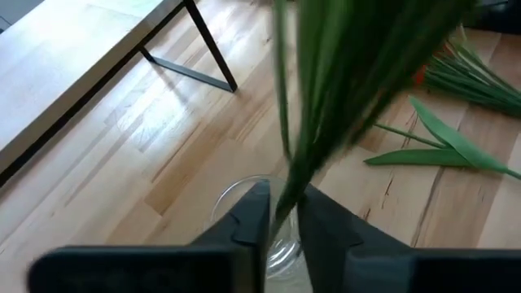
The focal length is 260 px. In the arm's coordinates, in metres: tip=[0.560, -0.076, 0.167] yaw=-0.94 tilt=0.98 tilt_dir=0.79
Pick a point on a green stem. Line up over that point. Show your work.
Green stem: pixel (433, 143)
Where the gripper would land: (313, 266)
Error right in the picture ≈ 0.126 m
Error up in the picture ≈ 0.099 m
Picture right, in the arm's axes = (cos(yaw), sin(yaw)) = (cos(-0.94), sin(-0.94)) = (0.590, -0.808)
Picture up, in the arm's axes = (-sin(yaw), cos(yaw)) = (0.808, 0.590)
Move = error right × picture right + error up × picture up = 0.126 × (0.590, -0.808) + 0.099 × (0.808, 0.590) = (0.154, -0.043) m
Target = tip + move = (0.560, -0.076) + (0.154, -0.043) = (0.714, -0.119) m
Length of the move = √(0.154² + (-0.043)²) = 0.160 m
Already lined up (within 0.02 m)? 0.160 ≥ 0.02, so no
